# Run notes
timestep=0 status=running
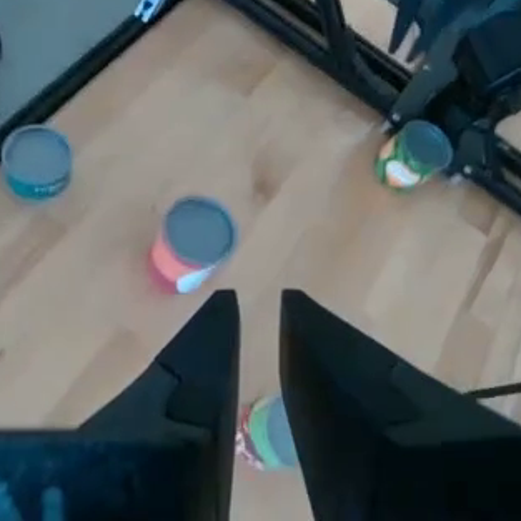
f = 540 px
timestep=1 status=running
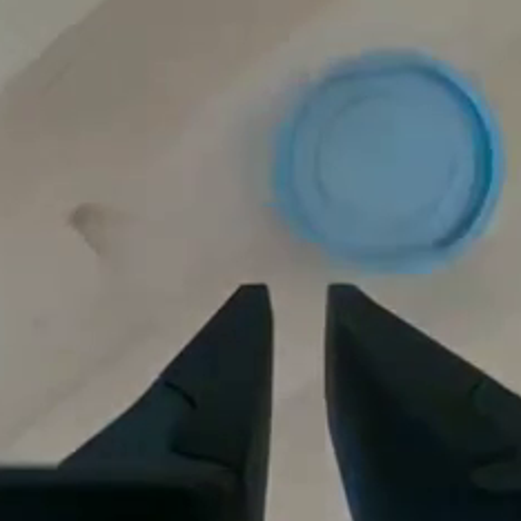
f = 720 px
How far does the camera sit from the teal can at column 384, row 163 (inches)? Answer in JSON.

{"result_in": 8.7}

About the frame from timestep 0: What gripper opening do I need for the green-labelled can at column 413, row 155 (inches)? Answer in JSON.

{"result_in": 2.3}

